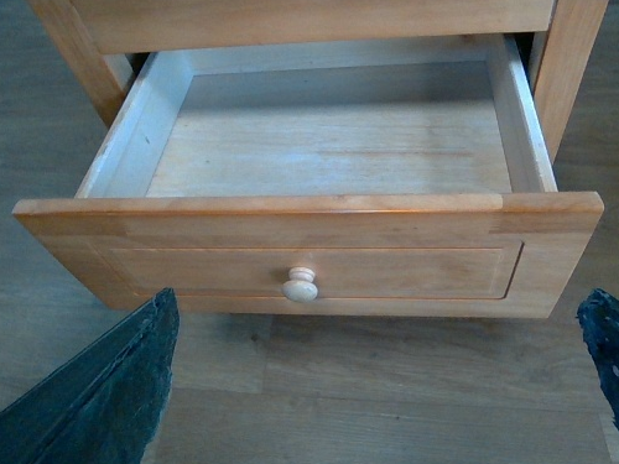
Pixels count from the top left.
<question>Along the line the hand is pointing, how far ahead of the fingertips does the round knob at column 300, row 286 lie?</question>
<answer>Only counting the approach direction, the round knob at column 300, row 286 is forward of the fingertip plane by 7.1 inches.</answer>
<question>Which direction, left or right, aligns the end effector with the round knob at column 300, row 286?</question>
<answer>Relative to my fingers, the round knob at column 300, row 286 is on my left.</answer>
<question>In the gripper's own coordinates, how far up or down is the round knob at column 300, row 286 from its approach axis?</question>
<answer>The up/down offset of the round knob at column 300, row 286 from the tool axis, in the gripper frame, is 6.1 inches down.</answer>
